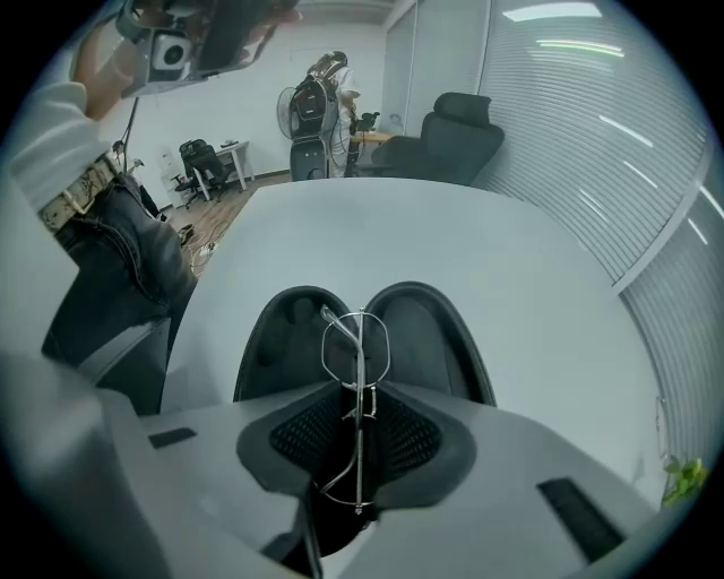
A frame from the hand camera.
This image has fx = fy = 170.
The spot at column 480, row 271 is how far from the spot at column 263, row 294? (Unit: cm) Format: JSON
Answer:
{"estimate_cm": 25.2}
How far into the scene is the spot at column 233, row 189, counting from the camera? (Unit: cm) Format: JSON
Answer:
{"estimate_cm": 203.2}
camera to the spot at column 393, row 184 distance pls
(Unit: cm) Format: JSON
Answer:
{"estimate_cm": 34.8}
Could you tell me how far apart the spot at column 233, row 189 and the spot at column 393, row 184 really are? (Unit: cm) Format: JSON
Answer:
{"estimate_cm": 298.5}
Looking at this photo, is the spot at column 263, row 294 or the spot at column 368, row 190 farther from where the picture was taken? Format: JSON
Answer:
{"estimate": "spot at column 368, row 190"}
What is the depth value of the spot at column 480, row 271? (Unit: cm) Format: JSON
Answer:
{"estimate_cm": 19.0}
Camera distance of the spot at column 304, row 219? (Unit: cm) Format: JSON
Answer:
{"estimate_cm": 24.1}
